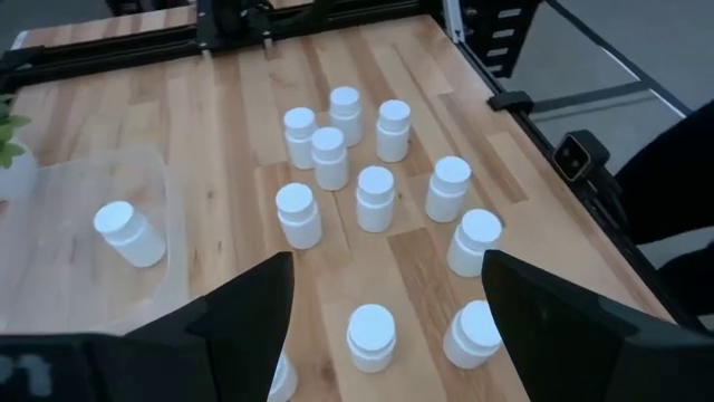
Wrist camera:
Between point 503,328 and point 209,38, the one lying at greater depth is point 209,38.
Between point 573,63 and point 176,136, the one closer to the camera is point 176,136.
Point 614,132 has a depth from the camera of 164 centimeters.
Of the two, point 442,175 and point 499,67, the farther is point 499,67.
